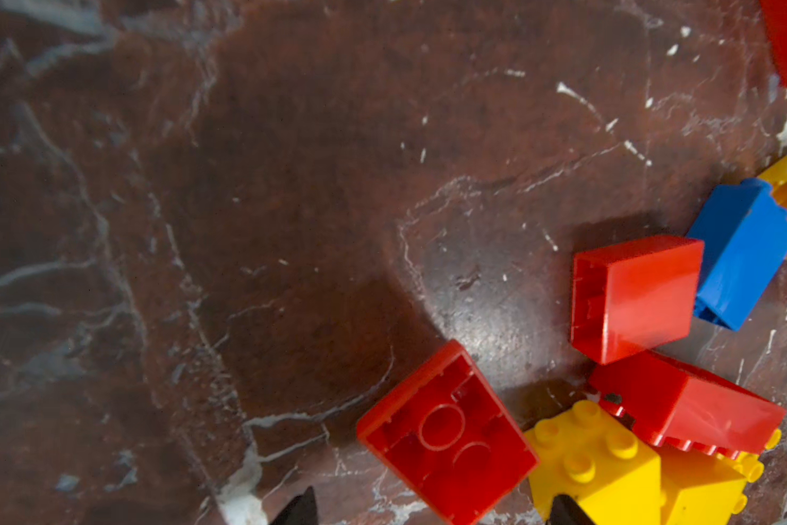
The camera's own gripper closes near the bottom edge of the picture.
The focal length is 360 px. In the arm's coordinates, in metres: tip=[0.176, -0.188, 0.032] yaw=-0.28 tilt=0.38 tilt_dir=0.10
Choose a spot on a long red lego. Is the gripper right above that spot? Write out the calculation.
Long red lego: pixel (442, 433)
Spot straight below the gripper: (425, 510)
Error right in the image ≈ 0.006 m
Error up in the image ≈ 0.020 m
Image right, in the arm's axes = (cos(yaw), sin(yaw)) = (cos(-0.28), sin(-0.28)) = (0.961, -0.276)
Image up, in the arm's axes = (-sin(yaw), cos(yaw)) = (0.276, 0.961)
Move = error right * image right + error up * image up = 0.006 * (0.961, -0.276) + 0.020 * (0.276, 0.961) = (0.011, 0.018) m
Target = tip + move = (0.176, -0.188) + (0.011, 0.018) = (0.187, -0.170) m
Length of the move = sqrt(0.011^2 + 0.018^2) = 0.021 m
Lined up (within 0.02 m)? 0.021 >= 0.02, so no
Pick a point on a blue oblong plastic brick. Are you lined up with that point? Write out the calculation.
Blue oblong plastic brick: pixel (743, 227)
Spot straight below the gripper: (425, 510)
Error right in the image ≈ 0.113 m
Error up in the image ≈ 0.065 m
Image right, in the arm's axes = (cos(yaw), sin(yaw)) = (cos(-0.28), sin(-0.28)) = (0.961, -0.276)
Image up, in the arm's axes = (-sin(yaw), cos(yaw)) = (0.276, 0.961)
Move = error right * image right + error up * image up = 0.113 * (0.961, -0.276) + 0.065 * (0.276, 0.961) = (0.127, 0.031) m
Target = tip + move = (0.176, -0.188) + (0.127, 0.031) = (0.303, -0.157) m
Length of the move = sqrt(0.127^2 + 0.031^2) = 0.131 m
Lined up (within 0.02 m)? 0.131 >= 0.02, so no
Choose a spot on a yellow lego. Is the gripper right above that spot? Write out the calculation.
Yellow lego: pixel (598, 466)
Spot straight below the gripper: (425, 510)
Error right in the image ≈ 0.056 m
Error up in the image ≈ 0.000 m
Image right, in the arm's axes = (cos(yaw), sin(yaw)) = (cos(-0.28), sin(-0.28)) = (0.961, -0.276)
Image up, in the arm's axes = (-sin(yaw), cos(yaw)) = (0.276, 0.961)
Move = error right * image right + error up * image up = 0.056 * (0.961, -0.276) + 0.000 * (0.276, 0.961) = (0.054, -0.015) m
Target = tip + move = (0.176, -0.188) + (0.054, -0.015) = (0.230, -0.203) m
Length of the move = sqrt(0.054^2 + (-0.015)^2) = 0.056 m
Lined up (within 0.02 m)? 0.056 >= 0.02, so no
